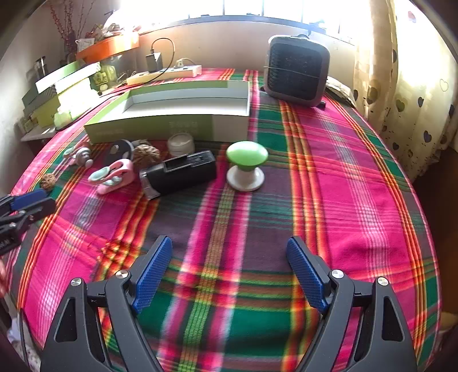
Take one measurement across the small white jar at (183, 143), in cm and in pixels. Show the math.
Physical span ≈ 2.8 cm
Endpoints: (167, 147), (194, 141)
Span in the image = √((194 - 167)² + (147 - 141)²) = 28 px
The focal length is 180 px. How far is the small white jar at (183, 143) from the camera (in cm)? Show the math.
Depth = focal length · physical span / span in the image = 180 · 2.8 / 28 = 18.0 cm
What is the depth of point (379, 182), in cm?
15.9
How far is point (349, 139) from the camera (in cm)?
21.9
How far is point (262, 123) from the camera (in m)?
0.228
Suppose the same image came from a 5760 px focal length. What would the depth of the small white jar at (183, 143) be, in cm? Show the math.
Depth = focal length · physical span / span in the image = 5760 · 2.8 / 28 = 576.0 cm
